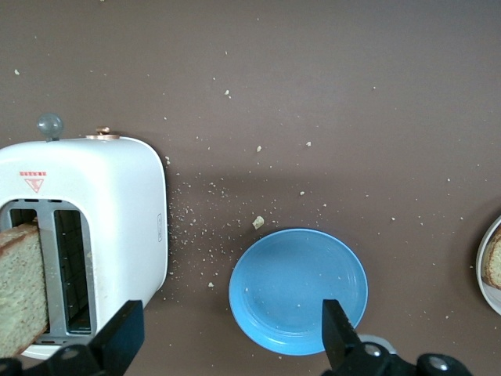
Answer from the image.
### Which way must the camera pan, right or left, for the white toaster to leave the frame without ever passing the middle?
Right

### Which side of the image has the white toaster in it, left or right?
Left

